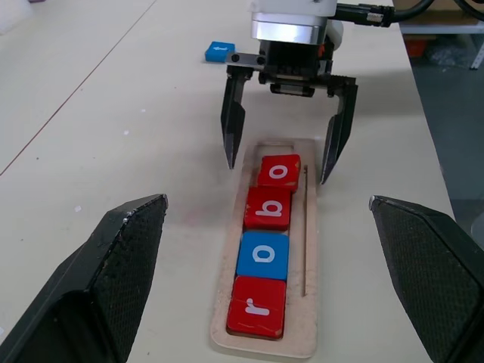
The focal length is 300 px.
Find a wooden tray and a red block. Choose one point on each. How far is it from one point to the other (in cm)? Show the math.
Wooden tray: at (298, 342), depth ≈ 16.0 cm
Red block: at (255, 309), depth ≈ 16.9 cm
Difference across the image ≈ 2.7 cm
Depth difference = 16.9 - 16.0 = 0.9 cm
Distance = √(difference across the image² + depth difference²) = √(2.7² + 0.9²) = 2.8 cm
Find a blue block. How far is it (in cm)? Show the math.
Location: (262, 251)
Edges: (239, 252), (287, 257)
Size in pixels = √((287 - 239)² + (257 - 252)²) = 48 px
Physical size ≈ 3.1 cm
Distance from the camera = focal length · physical size / size in pixels = 300 · 3.1 / 48 = 19.4 cm
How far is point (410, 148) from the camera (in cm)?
24.7
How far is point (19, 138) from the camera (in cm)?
29.1
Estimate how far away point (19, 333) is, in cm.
5.2
